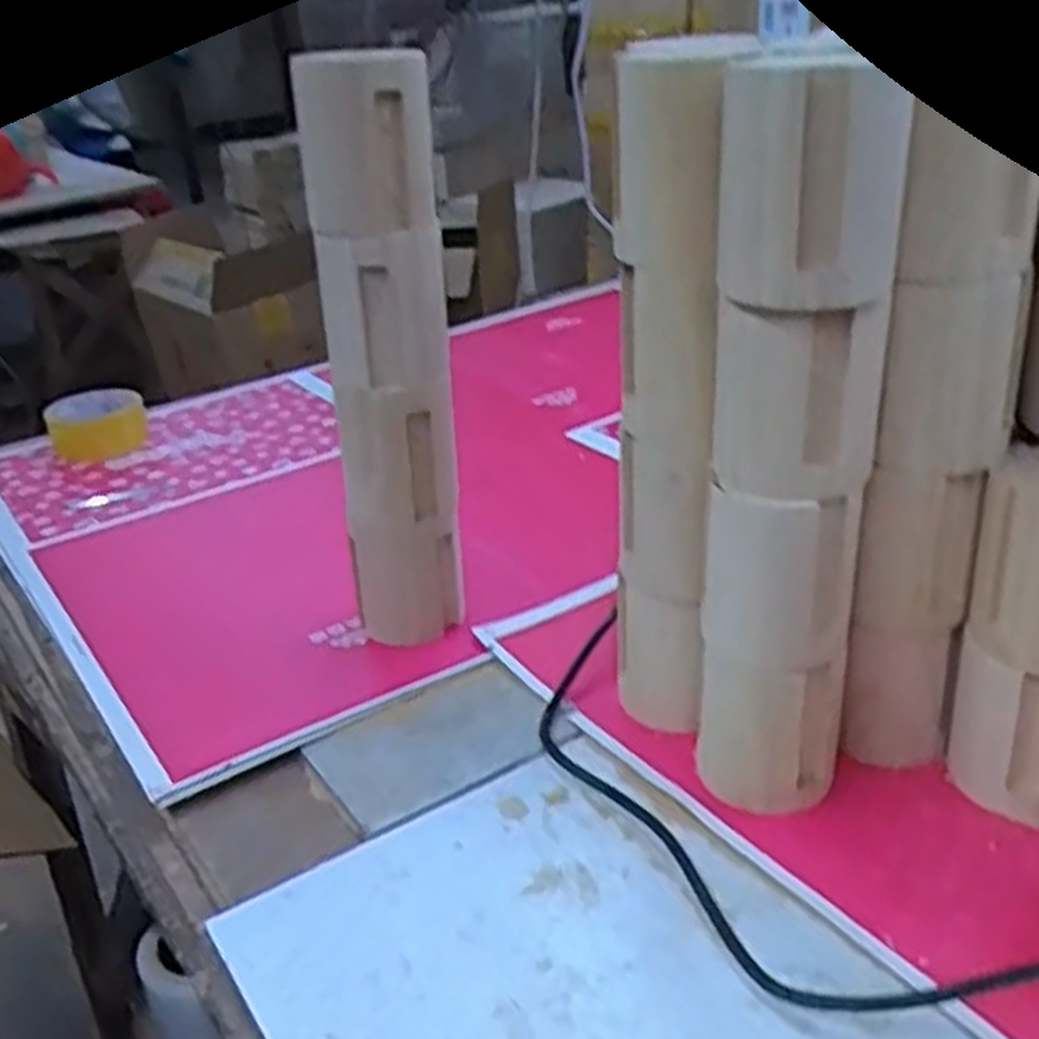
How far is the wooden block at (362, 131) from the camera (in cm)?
64.5
